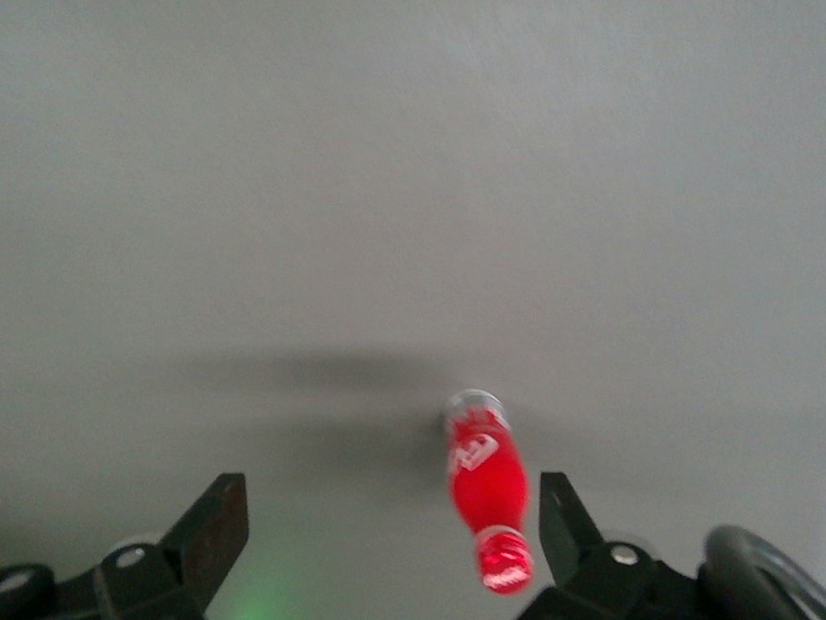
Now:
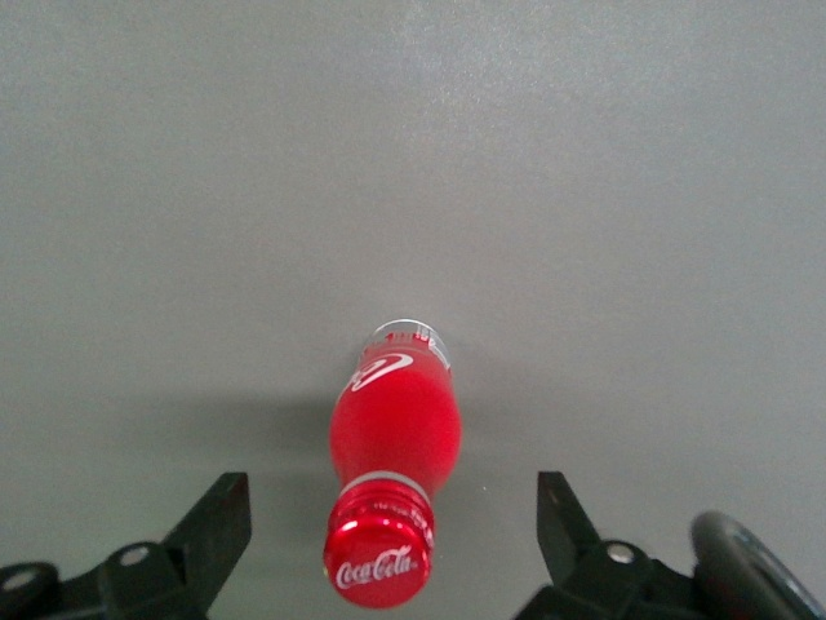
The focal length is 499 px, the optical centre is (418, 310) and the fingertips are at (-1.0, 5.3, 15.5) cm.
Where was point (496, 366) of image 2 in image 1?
[541, 419]
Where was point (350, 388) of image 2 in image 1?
[460, 463]
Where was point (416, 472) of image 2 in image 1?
[512, 521]
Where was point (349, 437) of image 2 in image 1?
[471, 503]
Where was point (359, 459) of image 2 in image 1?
[481, 518]
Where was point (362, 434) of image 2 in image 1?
[480, 502]
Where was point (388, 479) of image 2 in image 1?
[502, 531]
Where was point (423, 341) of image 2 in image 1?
[493, 415]
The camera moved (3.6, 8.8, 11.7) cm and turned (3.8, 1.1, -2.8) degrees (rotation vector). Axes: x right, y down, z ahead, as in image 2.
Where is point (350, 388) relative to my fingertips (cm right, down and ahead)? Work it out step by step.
In image 1: (460, 463)
Lens distortion: small
With the camera's turn undone = (460, 463) rotated by (-3.8, -1.1, 2.8) degrees = (443, 501)
Parallax in y = 501 - 388 = 113 px
Pixels from centre = 501 - 310 = 191 px
Depth = (focal length · move down - pixels from centre · move ahead) / parallax = (499 · 8.8 - 191 · 11.7) / 113 = (4391.2 - 2234.7) / 113 = 2156.5 / 113 = 19.1 cm
Right of the camera = (x - centre x) · depth / focal length = (350 - 418) · 19.1 / 499 = -2.6 cm
Down from the camera = (y - centre y) · depth / focal length = (388 - 310) · 19.1 / 499 = 3.0 cm
From the fingertips = (right, down, depth) - fingertips = (-2.6, 3.0, 19.1) - (-1.0, 5.3, 15.5) = (-1.6, -2.3, 3.6) cm
Is that point where the fingertips would close? no
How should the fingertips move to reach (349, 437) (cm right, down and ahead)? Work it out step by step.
In image 1: (471, 503)
Lens distortion: small
With the camera's turn undone = (471, 503) rotated by (-3.8, -1.1, 2.8) degrees = (452, 544)
Parallax in y = 544 - 437 = 107 px
Pixels from centre = 544 - 310 = 234 px
Depth = (focal length · move down - pixels from centre · move ahead) / parallax = (499 · 8.8 - 234 · 11.7) / 107 = (4391.2 - 2737.8) / 107 = 1653.4 / 107 = 15.5 cm
Right of the camera = (x - centre x) · depth / focal length = (349 - 418) · 15.5 / 499 = -2.1 cm
Down from the camera = (y - centre y) · depth / focal length = (437 - 310) · 15.5 / 499 = 3.9 cm
From the fingertips = (right, down, depth) - fingertips = (-2.1, 3.9, 15.5) - (-1.0, 5.3, 15.5) = (-1.1, -1.4, 0.0) cm
Is that point where the fingertips would close? maybe
